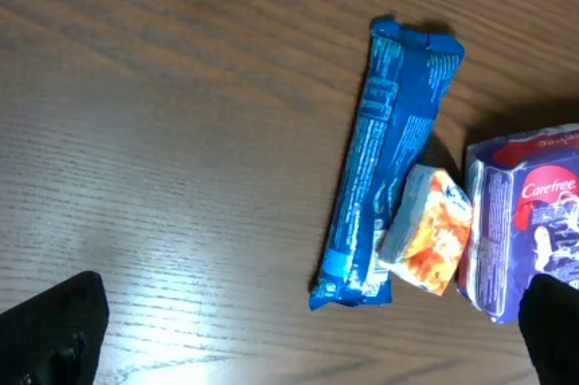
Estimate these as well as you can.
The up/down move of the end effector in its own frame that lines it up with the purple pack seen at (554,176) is 6.9cm down.
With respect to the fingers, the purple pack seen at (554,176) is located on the right.
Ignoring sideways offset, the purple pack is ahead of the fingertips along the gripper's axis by 17.1cm.
